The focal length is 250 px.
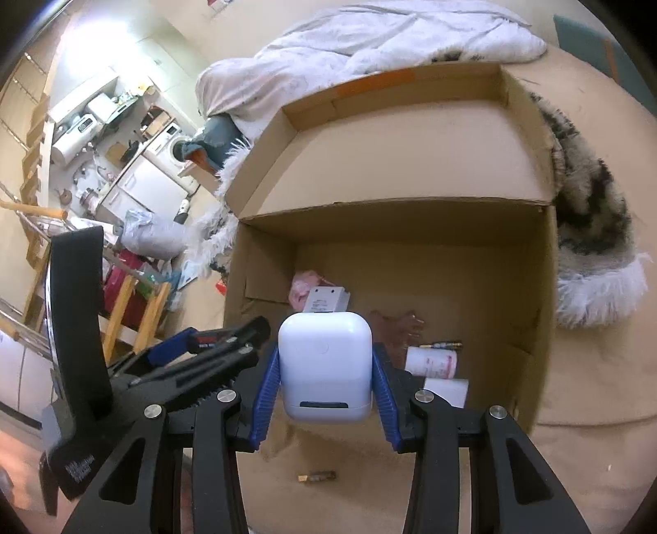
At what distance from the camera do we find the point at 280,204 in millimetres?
221

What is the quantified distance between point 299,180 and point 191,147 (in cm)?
41.1

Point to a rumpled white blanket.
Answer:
[368, 44]

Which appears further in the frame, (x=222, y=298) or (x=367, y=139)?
(x=222, y=298)

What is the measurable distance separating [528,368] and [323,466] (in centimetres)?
22.7

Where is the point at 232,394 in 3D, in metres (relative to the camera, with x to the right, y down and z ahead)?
(-0.031, 0.036, 0.074)

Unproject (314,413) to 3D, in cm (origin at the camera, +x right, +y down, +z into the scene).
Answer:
(-0.6, 5.7, 10.2)

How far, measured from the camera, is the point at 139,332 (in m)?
1.248

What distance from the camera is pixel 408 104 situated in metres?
0.225

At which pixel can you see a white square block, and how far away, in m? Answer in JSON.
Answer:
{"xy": [446, 389], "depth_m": 0.195}

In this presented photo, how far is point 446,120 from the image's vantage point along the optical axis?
182 millimetres

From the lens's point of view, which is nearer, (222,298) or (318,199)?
(318,199)

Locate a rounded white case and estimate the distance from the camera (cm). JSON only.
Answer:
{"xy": [325, 364], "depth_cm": 10.1}

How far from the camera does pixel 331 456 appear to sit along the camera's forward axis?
0.231 meters

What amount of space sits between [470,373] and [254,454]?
279mm

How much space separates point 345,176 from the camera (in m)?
0.198

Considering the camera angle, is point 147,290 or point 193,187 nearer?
point 147,290

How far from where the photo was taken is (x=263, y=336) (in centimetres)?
17.1

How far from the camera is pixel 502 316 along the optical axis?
0.639 feet

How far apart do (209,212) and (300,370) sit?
44.4 centimetres
